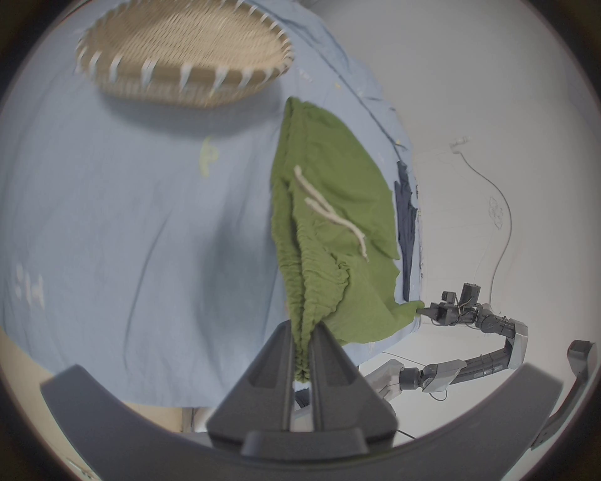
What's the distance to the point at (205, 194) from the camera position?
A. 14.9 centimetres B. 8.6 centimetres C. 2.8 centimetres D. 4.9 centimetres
A. 14.9 centimetres
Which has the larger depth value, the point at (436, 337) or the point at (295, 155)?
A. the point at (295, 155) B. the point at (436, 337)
B. the point at (436, 337)
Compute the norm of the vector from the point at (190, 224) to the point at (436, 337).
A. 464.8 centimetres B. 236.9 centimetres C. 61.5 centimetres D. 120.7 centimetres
D. 120.7 centimetres
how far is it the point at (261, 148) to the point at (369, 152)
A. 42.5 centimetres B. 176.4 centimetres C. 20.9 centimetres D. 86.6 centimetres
A. 42.5 centimetres
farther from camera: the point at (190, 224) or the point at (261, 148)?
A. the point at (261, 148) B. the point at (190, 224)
A. the point at (261, 148)
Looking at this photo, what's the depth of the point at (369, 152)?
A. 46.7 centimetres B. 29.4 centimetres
A. 46.7 centimetres
